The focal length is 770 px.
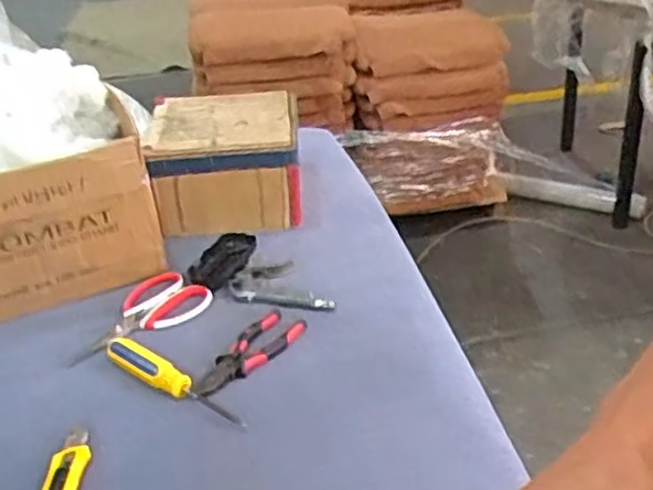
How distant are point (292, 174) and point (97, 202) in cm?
28.4

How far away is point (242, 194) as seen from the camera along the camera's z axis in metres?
1.072

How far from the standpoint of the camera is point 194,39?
2.153m

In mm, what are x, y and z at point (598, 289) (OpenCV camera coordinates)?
(791, 130, 2270)

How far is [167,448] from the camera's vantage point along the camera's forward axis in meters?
0.718

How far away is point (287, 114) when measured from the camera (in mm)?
1107

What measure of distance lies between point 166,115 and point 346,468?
0.651 metres

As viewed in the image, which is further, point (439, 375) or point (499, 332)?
point (499, 332)

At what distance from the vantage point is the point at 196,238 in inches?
43.49

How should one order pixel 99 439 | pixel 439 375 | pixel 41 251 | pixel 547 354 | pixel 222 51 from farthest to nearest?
pixel 222 51, pixel 547 354, pixel 41 251, pixel 439 375, pixel 99 439

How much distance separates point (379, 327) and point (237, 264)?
0.718 feet

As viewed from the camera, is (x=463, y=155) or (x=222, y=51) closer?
(x=222, y=51)

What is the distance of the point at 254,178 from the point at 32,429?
1.489ft

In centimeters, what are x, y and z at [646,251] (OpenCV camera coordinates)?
(101.8, 1.9, 248.7)

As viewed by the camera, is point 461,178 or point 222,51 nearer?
point 222,51

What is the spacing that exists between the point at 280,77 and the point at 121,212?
1.378 meters

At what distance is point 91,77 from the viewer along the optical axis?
1041 millimetres

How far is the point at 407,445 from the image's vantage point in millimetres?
738

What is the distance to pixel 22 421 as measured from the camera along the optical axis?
2.527ft

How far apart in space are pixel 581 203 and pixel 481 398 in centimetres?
201.3

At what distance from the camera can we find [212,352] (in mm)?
840

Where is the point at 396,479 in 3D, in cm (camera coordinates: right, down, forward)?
(6.4, 21.4, 70.5)

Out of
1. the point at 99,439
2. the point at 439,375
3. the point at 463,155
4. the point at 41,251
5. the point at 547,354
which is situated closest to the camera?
the point at 99,439
